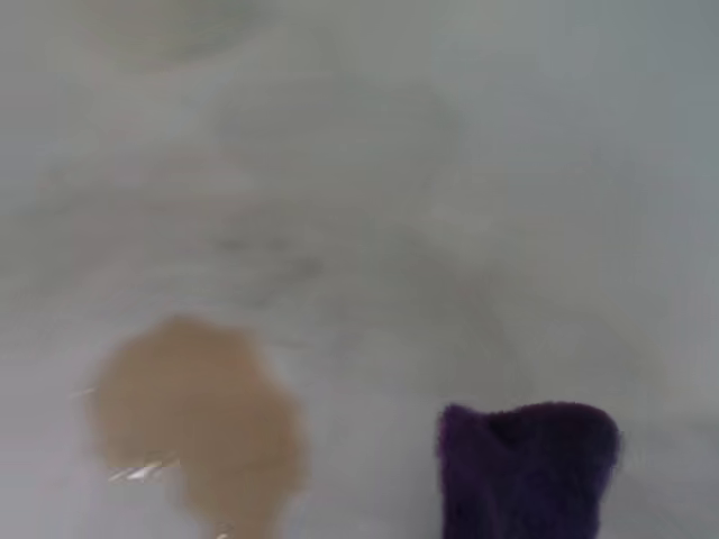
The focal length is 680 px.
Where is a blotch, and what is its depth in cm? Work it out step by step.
Location: (198, 432)
Opposite edges: (110, 356), (301, 483)
Span in pixels = sqrt((301 - 110)**2 + (483 - 356)**2) = 229 px
Real span ~ 8.5 cm
Distance = focal length * real span / span in pixels = 680 * 8.5 / 229 = 25.2 cm
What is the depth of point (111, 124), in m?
0.29
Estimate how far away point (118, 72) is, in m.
0.31
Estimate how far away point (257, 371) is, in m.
0.25
